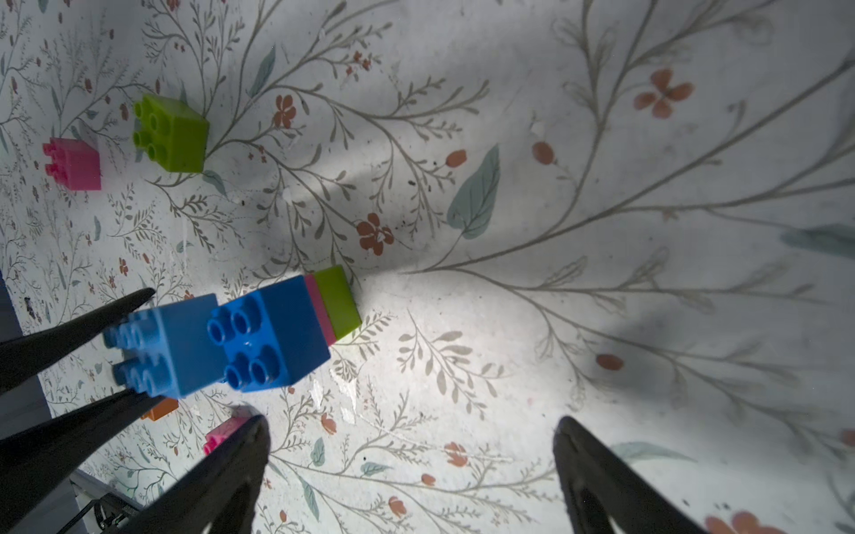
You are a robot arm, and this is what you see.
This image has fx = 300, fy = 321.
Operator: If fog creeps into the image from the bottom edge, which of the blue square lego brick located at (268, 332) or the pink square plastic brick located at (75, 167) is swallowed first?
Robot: the blue square lego brick
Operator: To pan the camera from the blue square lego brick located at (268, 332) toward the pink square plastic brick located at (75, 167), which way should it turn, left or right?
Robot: left
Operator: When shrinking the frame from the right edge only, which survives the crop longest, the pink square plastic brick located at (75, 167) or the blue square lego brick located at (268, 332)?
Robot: the pink square plastic brick
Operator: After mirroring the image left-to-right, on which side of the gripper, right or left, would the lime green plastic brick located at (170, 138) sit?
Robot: right
